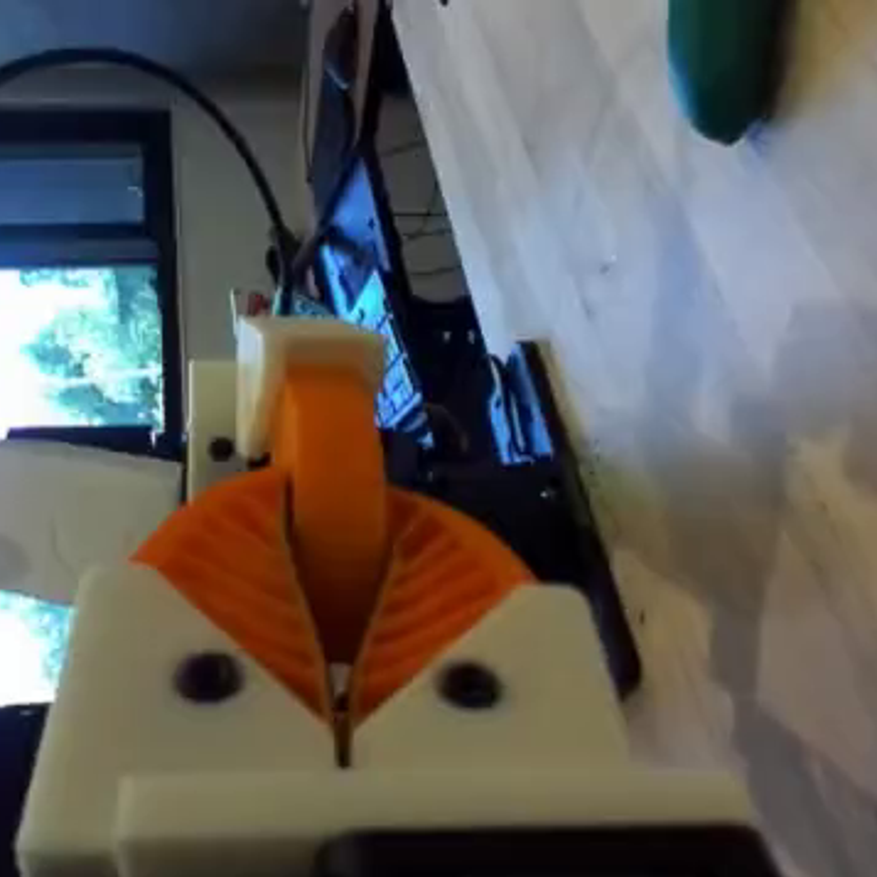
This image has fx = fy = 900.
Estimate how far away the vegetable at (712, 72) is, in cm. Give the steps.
Real size: about 3.3 cm
Edges: (674, 72), (782, 72)
Size in the image = 782 - 674 = 108 px
Distance from the camera = focal length * real size / size in the image = 900 * 3.3 / 108 = 27.5 cm
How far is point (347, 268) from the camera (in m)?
0.977
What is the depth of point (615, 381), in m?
0.413
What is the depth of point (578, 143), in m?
0.436
